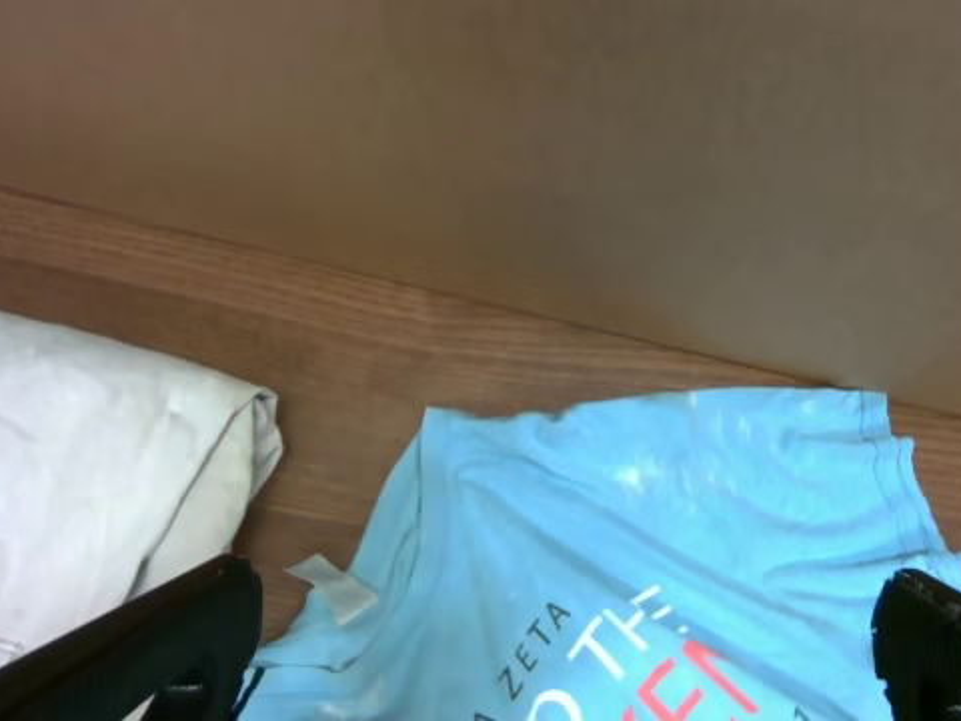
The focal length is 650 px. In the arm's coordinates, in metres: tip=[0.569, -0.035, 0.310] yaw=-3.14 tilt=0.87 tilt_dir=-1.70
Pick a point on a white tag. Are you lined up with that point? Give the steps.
White tag: pixel (345, 593)
Going straight down, the gripper lands at: (486, 624)
Offset right in the image ≈ -0.082 m
Offset up in the image ≈ 0.015 m
Image right, in the arm's axes = (cos(yaw), sin(yaw)) = (cos(-3.14), sin(-3.14)) = (-1.000, -0.002)
Image up, in the arm's axes = (-sin(yaw), cos(yaw)) = (0.002, -1.000)
Move = offset right · image right + offset up · image up = -0.082 · (-1.000, -0.002) + 0.015 · (0.002, -1.000) = (0.082, -0.015) m
Goal = tip + move = (0.569, -0.035) + (0.082, -0.015) = (0.651, -0.050) m
Length of the move = √(0.082² + (-0.015)²) = 0.083 m
Lined up (within 0.02 m)? 0.083 ≥ 0.02, so no
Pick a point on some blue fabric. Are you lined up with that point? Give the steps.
Blue fabric: pixel (631, 553)
Going straight down, the gripper lands at: (486, 624)
Offset right in the image ≈ 0.087 m
Offset up in the image ≈ 0.043 m
Image right, in the arm's axes = (cos(yaw), sin(yaw)) = (cos(-3.14), sin(-3.14)) = (-1.000, -0.002)
Image up, in the arm's axes = (-sin(yaw), cos(yaw)) = (0.002, -1.000)
Move = offset right · image right + offset up · image up = 0.087 · (-1.000, -0.002) + 0.043 · (0.002, -1.000) = (-0.087, -0.043) m
Goal = tip + move = (0.569, -0.035) + (-0.087, -0.043) = (0.482, -0.078) m
Length of the move = √((-0.087)² + (-0.043)²) = 0.097 m
Lined up (within 0.02 m)? 0.097 ≥ 0.02, so no
